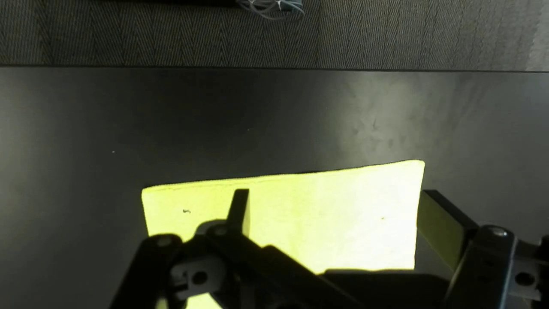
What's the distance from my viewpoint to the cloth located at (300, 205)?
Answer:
15.9 in.
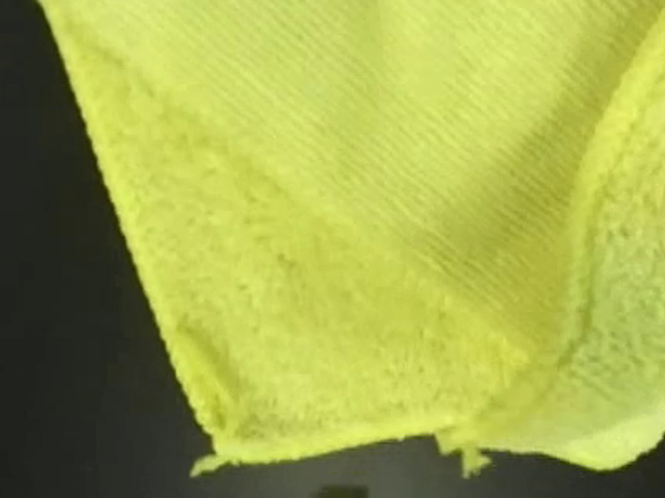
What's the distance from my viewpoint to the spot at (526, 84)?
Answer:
7.3 in.
